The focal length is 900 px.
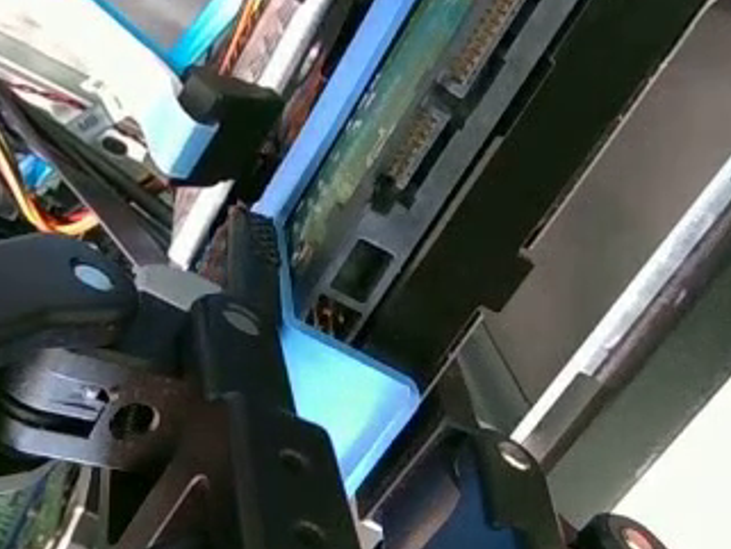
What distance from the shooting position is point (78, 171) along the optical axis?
0.250m

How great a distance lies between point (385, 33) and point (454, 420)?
62 millimetres

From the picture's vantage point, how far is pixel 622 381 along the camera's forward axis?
0.595 ft

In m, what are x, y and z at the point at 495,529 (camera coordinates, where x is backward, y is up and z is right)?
(-0.108, -0.031, 0.015)

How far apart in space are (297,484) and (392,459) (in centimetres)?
6.3

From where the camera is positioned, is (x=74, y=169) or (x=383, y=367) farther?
(x=74, y=169)

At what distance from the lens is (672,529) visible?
43.1 cm

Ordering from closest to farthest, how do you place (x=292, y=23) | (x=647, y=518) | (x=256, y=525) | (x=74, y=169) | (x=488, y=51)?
1. (x=256, y=525)
2. (x=488, y=51)
3. (x=292, y=23)
4. (x=74, y=169)
5. (x=647, y=518)

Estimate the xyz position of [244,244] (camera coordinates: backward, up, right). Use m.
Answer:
(-0.144, 0.005, -0.019)

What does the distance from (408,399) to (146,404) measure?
49mm

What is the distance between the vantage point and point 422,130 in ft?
0.455

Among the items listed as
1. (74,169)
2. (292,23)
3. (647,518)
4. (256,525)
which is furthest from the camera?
(647,518)

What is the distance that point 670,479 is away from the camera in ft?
1.372

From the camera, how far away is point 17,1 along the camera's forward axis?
11.65 inches

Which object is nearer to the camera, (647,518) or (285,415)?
(285,415)

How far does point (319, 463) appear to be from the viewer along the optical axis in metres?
0.089

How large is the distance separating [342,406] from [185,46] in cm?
14.8

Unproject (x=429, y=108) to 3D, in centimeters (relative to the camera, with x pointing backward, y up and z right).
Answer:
(-13.8, 2.4, 0.9)

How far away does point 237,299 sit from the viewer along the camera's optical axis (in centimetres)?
12.0

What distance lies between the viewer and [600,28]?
5.29 inches

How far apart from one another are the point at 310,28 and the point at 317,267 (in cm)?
5.0

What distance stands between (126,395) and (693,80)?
172 mm

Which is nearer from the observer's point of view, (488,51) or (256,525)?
(256,525)
